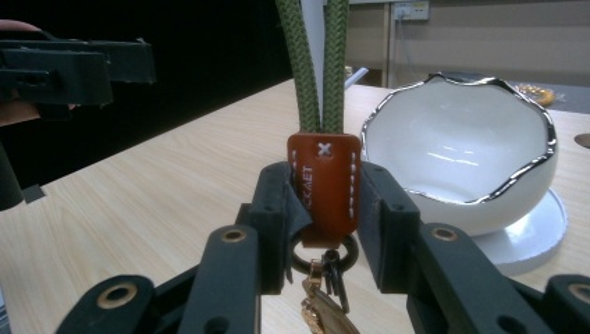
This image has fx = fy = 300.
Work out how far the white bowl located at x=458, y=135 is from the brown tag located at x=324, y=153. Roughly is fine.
Around 24 centimeters, point to point.

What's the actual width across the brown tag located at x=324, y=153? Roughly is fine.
2 centimeters

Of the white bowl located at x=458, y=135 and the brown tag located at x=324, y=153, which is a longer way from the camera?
Probably the white bowl.

